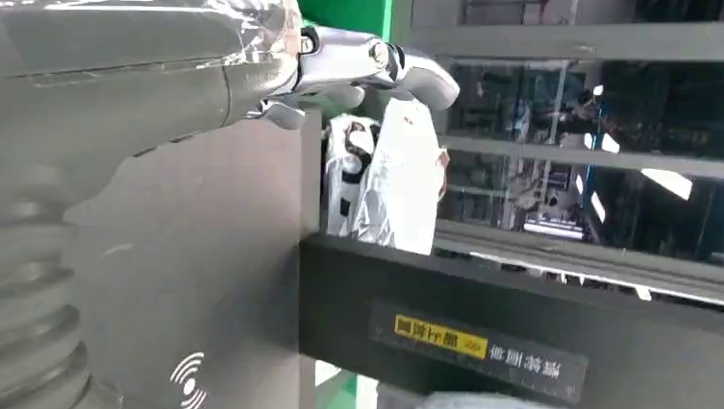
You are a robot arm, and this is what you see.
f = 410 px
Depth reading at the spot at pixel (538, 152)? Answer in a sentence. That's 220.8cm.
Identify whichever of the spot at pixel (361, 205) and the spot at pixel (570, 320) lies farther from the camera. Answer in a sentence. The farther one is the spot at pixel (361, 205).
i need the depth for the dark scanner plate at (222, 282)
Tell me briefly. Looks like 34.4cm.
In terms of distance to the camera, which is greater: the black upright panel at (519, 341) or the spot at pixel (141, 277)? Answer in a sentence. The black upright panel at (519, 341) is more distant.
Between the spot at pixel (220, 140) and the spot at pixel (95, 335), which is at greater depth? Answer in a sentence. My answer is the spot at pixel (220, 140).
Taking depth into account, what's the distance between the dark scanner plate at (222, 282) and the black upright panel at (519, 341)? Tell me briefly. About 26.5cm.
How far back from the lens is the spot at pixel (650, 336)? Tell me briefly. Depth: 32.5cm.
